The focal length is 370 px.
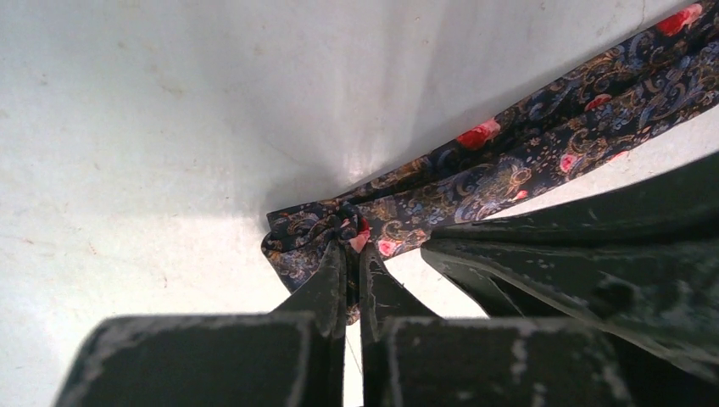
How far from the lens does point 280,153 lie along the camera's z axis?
0.457 ft

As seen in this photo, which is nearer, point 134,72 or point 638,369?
point 638,369

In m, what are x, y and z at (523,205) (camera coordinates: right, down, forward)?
(0.079, 0.001, 0.179)

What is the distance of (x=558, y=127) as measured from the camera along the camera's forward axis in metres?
0.15

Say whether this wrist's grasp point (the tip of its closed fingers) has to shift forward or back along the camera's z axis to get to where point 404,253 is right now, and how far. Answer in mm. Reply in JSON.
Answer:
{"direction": "forward", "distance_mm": 30}

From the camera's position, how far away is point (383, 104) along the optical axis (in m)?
0.14

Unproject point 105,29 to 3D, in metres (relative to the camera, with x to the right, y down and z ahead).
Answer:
(-0.076, -0.052, 0.107)

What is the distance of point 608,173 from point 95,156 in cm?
22.5

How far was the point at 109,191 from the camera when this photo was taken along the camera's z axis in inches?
5.20

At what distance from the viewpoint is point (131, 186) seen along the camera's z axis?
13.3cm

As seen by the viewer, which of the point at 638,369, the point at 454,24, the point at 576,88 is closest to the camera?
the point at 638,369

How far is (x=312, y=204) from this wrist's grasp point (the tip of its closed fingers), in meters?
0.03

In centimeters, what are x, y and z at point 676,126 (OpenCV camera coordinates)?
(14.4, -3.6, 16.6)

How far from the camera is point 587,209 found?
0.09 m

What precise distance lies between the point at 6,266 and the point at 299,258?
0.11m

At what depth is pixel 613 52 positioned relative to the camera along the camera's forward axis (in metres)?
0.14

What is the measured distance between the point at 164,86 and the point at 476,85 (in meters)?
0.11

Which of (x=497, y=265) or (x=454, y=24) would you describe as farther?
(x=454, y=24)

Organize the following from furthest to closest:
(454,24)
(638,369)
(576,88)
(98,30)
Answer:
(576,88)
(454,24)
(98,30)
(638,369)

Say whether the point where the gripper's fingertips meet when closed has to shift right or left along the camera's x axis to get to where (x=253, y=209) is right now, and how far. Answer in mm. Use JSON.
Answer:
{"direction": "left", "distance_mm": 42}

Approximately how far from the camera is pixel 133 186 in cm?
13.3

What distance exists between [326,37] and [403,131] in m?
0.05

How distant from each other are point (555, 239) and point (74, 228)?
165mm

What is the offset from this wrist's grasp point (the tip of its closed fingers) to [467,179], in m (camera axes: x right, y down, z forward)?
(0.046, -0.028, 0.001)

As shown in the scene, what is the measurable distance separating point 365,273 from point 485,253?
37mm

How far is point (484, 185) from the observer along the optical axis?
155 millimetres

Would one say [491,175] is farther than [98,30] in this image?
Yes
